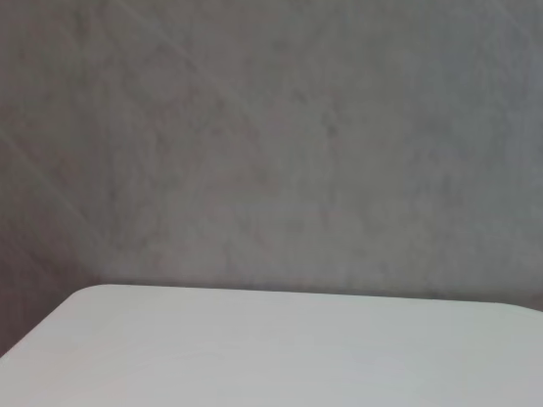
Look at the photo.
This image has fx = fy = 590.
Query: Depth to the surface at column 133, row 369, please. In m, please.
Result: Approximately 0.422 metres.
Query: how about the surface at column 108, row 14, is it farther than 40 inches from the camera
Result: Nope
